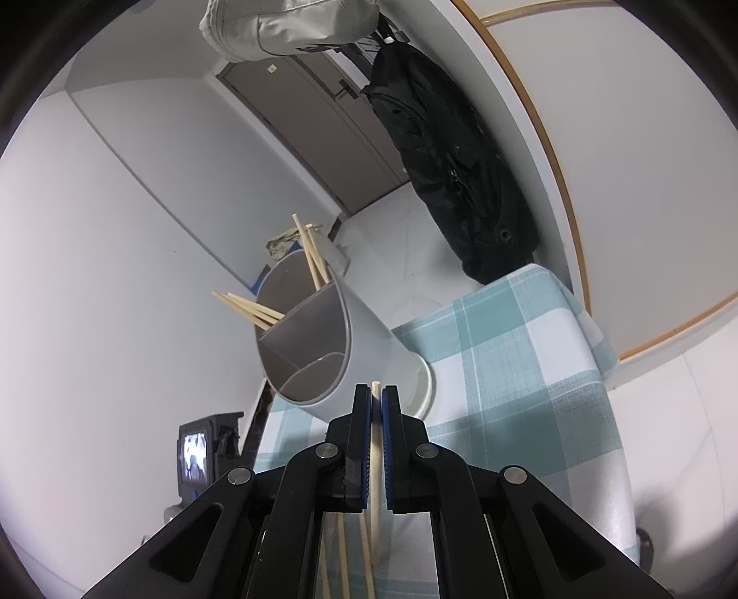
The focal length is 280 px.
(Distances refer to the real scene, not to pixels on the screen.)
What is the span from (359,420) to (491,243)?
0.393 metres

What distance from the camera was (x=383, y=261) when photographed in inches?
60.08

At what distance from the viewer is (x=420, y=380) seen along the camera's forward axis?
0.264 metres

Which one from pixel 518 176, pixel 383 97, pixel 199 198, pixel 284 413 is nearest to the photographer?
pixel 383 97

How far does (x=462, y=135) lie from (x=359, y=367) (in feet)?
1.086

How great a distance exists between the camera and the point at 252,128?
1907mm

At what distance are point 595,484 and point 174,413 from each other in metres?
1.247

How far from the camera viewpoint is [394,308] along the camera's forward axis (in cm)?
118.0

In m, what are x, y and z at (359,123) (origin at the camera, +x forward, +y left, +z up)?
(1.949, 0.151, 1.622)

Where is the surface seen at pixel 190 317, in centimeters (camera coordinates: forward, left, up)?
(109.0, 84.7, 1.1)

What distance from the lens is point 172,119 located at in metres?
1.185

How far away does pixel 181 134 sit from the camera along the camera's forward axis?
1.251 meters

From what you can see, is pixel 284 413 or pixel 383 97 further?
pixel 284 413

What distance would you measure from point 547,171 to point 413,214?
1614 mm

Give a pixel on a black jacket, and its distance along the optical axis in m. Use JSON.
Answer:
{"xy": [452, 175], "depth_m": 0.348}

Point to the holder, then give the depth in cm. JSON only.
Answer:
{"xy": [360, 336], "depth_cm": 21.2}

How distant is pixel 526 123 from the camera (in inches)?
7.11

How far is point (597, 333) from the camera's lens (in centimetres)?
31.6

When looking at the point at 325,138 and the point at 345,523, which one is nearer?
the point at 345,523

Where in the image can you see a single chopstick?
(376, 442)
